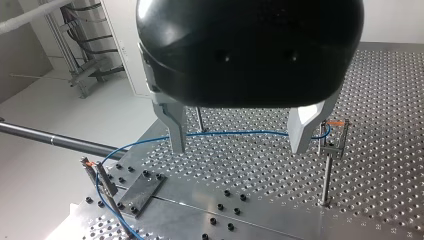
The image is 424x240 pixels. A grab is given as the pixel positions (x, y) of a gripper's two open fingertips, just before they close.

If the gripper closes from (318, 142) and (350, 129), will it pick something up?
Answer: Yes

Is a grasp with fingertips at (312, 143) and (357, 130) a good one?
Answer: Yes

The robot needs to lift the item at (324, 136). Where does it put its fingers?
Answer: [[313, 135], [355, 140]]

